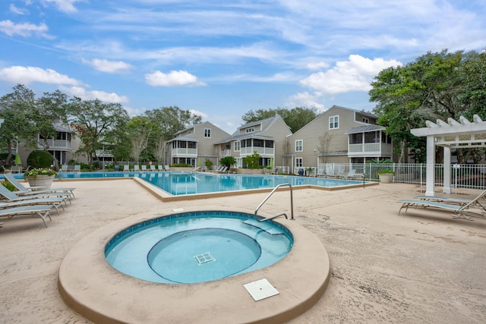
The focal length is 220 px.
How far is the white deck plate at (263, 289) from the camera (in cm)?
225.0
